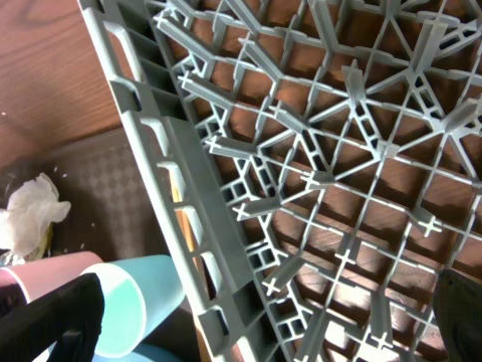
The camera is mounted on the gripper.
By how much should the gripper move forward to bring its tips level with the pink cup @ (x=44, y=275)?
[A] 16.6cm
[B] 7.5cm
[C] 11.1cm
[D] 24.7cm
A
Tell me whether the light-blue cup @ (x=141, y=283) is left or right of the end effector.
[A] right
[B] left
B
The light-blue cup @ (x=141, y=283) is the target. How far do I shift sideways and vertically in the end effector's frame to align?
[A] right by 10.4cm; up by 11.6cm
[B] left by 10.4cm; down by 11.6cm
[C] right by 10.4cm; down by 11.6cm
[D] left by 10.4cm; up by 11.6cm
B
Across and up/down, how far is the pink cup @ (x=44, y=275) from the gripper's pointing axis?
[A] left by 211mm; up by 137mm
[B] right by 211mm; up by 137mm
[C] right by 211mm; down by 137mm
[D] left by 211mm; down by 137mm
D
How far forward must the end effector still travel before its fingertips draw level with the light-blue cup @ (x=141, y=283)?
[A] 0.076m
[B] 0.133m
B
